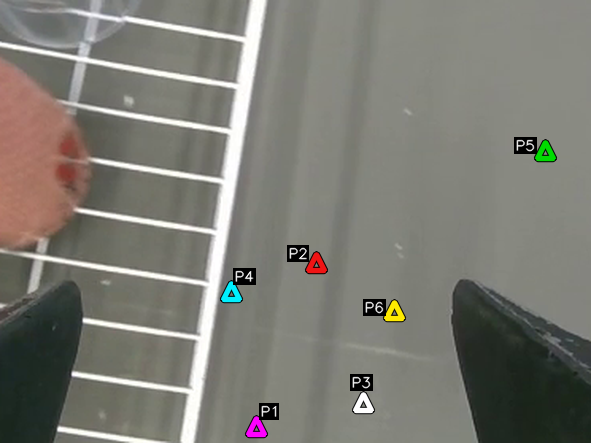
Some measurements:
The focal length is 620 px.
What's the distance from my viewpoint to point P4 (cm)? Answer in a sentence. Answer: It's about 35 cm away.
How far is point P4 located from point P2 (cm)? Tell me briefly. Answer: About 5 cm apart.
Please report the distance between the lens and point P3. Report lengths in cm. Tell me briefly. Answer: Looks like 35 cm.
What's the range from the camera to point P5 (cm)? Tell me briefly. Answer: Around 39 cm.
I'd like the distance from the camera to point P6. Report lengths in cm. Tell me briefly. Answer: Roughly 36 cm from the viewpoint.
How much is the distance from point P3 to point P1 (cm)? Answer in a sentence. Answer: It comes to 6 cm.
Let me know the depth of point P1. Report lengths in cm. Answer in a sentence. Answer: Point P1 sits about 35 cm away.
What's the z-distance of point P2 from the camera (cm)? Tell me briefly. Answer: About 36 cm from the camera.
